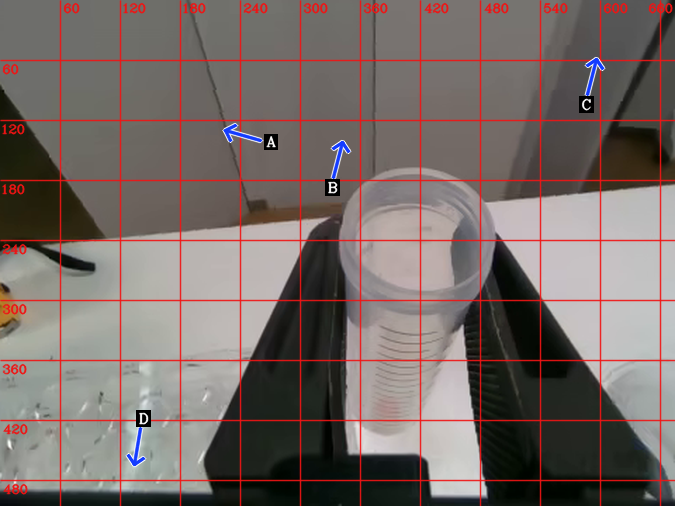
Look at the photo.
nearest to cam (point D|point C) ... Point D.
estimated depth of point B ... 124.0 cm.
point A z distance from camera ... 120.8 cm.
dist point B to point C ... 63.4 cm.
